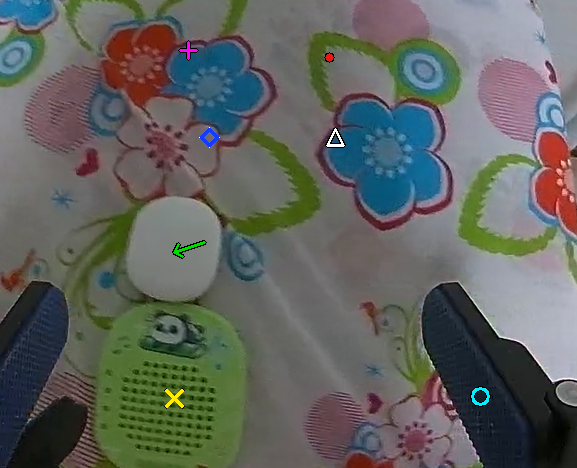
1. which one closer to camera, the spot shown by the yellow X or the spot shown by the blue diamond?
the spot shown by the yellow X
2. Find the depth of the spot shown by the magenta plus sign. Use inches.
about 12.0 in
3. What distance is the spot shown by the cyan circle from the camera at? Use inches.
about 3.6 in
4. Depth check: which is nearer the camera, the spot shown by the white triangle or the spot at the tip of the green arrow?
the spot at the tip of the green arrow
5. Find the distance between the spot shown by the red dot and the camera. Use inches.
about 12.1 in
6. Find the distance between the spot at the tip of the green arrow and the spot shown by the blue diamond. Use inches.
about 3.0 in
